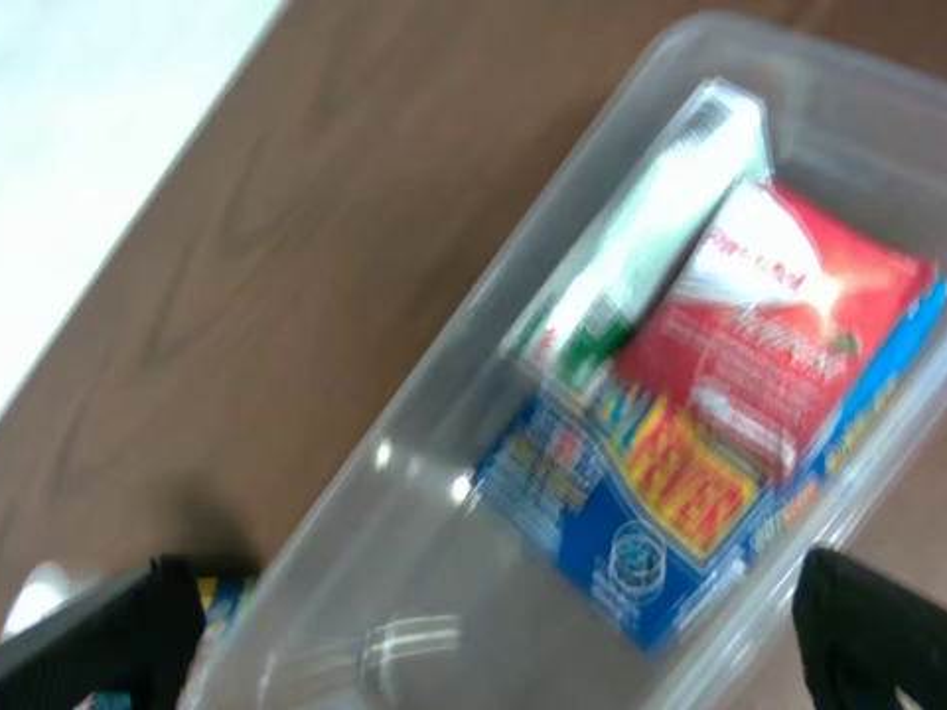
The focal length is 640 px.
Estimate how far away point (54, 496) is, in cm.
43.9
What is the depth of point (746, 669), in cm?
24.7
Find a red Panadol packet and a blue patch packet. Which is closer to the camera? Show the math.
Red Panadol packet: at (768, 326), depth ≈ 21.2 cm
Blue patch packet: at (655, 519), depth ≈ 24.4 cm
Compare the depths: 21.2 < 24.4
Closer to the camera: red Panadol packet
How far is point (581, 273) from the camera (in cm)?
22.5
